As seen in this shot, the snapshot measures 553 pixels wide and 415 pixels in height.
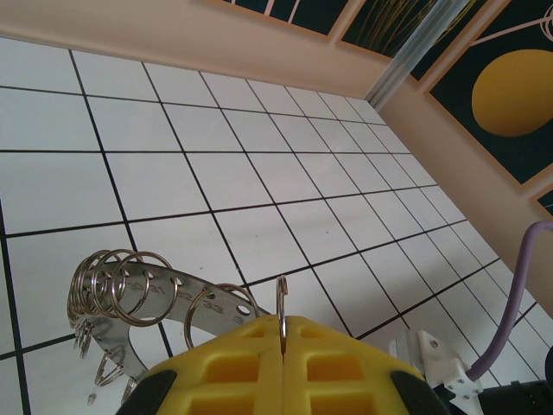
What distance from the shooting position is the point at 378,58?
0.85m

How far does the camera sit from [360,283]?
17.93 inches

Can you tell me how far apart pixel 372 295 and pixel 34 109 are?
1.525ft

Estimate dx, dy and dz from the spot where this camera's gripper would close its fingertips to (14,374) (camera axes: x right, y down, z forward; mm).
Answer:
(-180, 79, 139)

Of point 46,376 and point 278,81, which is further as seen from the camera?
point 278,81

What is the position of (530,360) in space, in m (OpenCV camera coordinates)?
(0.400, 0.235, 0.529)

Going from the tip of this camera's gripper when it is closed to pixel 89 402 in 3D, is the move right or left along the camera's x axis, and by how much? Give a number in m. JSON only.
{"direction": "left", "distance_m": 0.134}

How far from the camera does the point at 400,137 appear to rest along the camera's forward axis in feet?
2.99

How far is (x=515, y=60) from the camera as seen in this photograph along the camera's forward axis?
2.327 feet

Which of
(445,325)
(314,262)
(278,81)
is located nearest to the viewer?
(314,262)

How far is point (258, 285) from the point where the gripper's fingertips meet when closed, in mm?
287

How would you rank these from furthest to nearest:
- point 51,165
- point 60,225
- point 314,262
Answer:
point 314,262 > point 51,165 > point 60,225

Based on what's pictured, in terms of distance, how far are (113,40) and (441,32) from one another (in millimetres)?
728

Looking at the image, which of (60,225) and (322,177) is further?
(322,177)

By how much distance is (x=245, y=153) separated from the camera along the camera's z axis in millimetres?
515

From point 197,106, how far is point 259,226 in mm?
228

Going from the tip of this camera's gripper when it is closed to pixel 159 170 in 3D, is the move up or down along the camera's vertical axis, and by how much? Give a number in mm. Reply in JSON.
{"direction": "up", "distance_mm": 81}

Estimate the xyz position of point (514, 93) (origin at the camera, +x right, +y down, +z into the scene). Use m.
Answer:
(0.507, -0.244, 0.716)

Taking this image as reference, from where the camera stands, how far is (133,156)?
1.330ft

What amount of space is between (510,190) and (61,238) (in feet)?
2.71

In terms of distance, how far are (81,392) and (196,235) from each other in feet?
0.58

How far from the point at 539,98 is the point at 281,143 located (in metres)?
0.55

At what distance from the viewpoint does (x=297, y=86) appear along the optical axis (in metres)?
0.77

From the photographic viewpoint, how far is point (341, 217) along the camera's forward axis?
52.7 cm

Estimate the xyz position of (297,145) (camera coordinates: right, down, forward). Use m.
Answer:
(0.040, -0.111, 0.599)

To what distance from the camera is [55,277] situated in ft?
0.93
